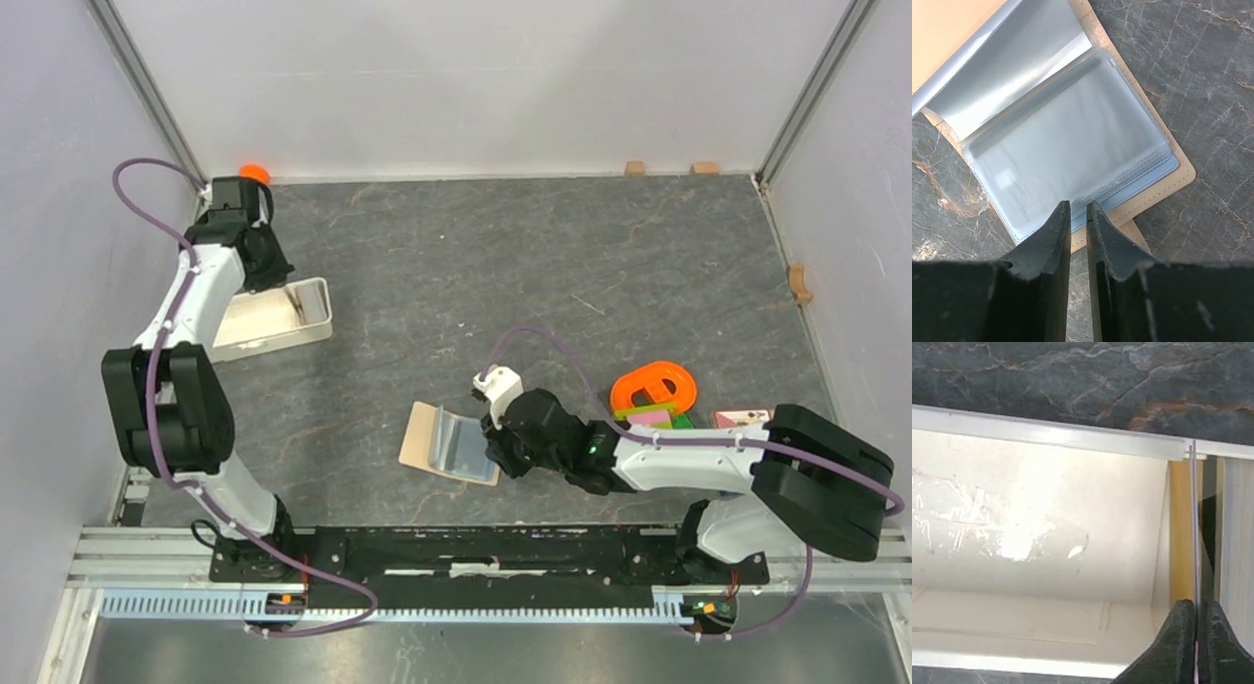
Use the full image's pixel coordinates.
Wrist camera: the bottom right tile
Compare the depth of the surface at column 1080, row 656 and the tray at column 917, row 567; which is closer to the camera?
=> surface at column 1080, row 656
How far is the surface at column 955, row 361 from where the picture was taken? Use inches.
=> 9.9
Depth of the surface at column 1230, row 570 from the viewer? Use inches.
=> 8.0
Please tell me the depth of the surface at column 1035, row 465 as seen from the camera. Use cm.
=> 25.4
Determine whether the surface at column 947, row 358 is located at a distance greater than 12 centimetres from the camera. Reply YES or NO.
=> YES
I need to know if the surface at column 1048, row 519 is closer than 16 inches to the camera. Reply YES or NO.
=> YES
